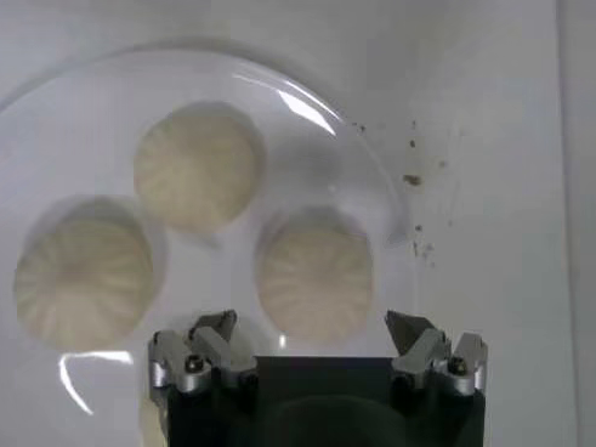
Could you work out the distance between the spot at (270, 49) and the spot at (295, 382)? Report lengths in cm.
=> 23.7
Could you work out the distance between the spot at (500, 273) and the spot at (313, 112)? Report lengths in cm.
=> 19.7
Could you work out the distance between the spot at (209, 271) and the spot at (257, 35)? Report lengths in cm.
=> 17.4
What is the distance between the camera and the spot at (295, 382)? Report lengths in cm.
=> 14.9
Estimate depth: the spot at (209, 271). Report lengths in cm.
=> 27.3
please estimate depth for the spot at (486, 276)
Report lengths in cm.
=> 31.8
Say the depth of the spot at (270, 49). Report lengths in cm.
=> 29.2
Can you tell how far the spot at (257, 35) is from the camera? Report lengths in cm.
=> 29.0
